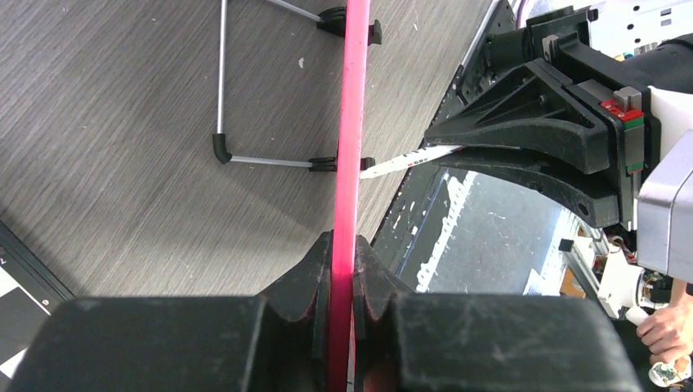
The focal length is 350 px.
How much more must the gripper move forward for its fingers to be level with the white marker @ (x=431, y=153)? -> 101 mm along the approach axis.
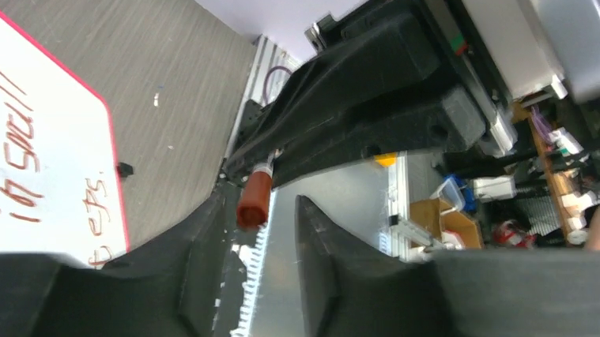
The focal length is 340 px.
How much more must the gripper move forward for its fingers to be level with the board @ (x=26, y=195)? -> 76 mm along the approach axis.
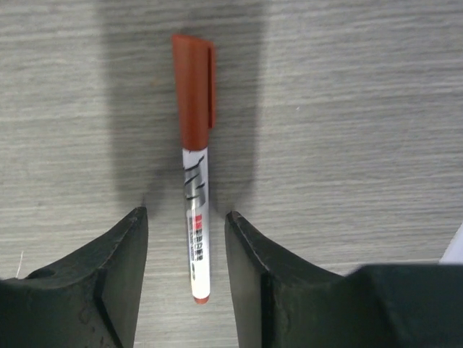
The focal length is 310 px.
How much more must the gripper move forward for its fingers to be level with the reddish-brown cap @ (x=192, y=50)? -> 16 mm along the approach axis.
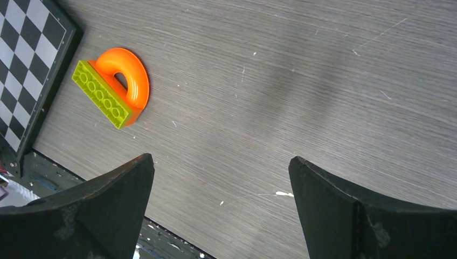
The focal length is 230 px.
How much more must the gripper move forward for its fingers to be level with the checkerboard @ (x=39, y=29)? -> 243 mm along the approach axis.
